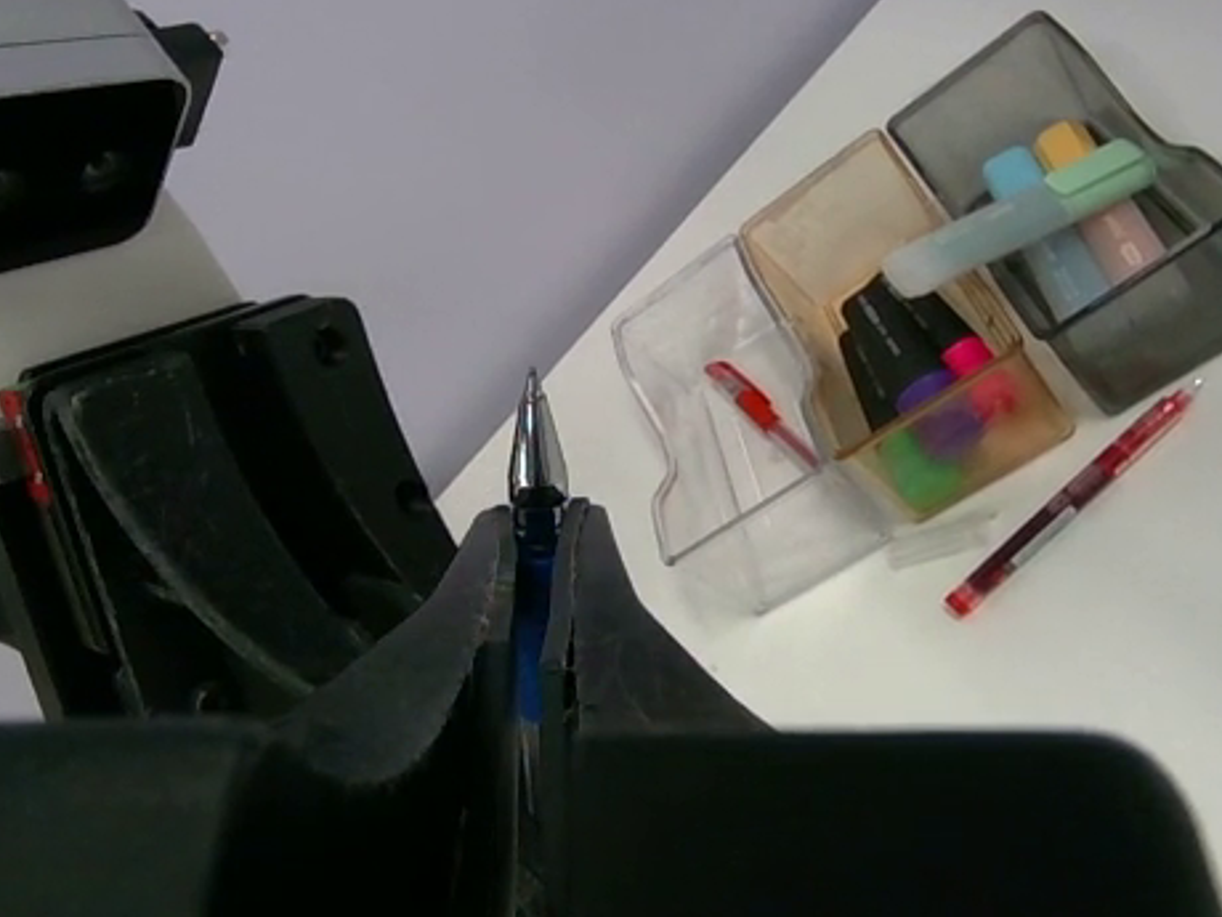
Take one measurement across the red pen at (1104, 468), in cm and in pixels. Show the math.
Physical size: about 12.1 cm
Edge pixels: (952, 609), (1198, 382)
Apparent size = sqrt((1198 - 952)^2 + (609 - 382)^2) = 335 px
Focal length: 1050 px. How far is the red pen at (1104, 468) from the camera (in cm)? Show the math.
Distance = focal length * physical size / apparent size = 1050 * 12.1 / 335 = 37.9 cm
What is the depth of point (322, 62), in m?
0.56
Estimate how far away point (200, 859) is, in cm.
3.1
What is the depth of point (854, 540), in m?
0.43
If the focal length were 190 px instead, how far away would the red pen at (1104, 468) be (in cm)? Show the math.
Distance = focal length * physical size / apparent size = 190 * 12.1 / 335 = 6.9 cm
